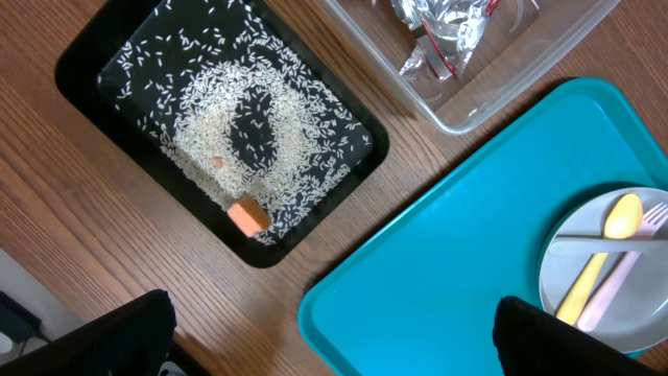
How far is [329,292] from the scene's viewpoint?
0.379m

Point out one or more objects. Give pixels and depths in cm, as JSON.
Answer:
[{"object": "rice", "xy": [209, 122], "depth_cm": 34.3}, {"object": "black tray", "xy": [104, 110], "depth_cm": 33.4}]

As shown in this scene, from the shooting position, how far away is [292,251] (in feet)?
1.219

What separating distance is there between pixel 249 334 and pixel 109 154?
9.74 inches

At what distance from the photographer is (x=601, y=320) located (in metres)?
0.385

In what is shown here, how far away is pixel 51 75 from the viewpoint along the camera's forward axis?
0.334m

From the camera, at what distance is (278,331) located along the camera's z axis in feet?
1.270

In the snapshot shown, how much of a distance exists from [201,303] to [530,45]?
0.442 meters

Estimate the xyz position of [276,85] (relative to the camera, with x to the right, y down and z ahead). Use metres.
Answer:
(-0.059, -0.103, 0.338)

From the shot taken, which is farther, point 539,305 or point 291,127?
point 539,305

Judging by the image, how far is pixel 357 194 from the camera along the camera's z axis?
36.2 cm

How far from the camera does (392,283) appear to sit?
0.378 metres

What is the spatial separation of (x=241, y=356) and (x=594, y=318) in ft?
1.331

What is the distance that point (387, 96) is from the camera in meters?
0.345

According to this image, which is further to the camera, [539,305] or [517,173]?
[539,305]

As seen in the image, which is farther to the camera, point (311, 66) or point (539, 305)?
point (539, 305)

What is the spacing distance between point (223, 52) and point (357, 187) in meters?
0.190

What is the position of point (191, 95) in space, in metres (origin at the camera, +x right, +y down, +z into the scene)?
(-0.144, -0.093, 0.338)
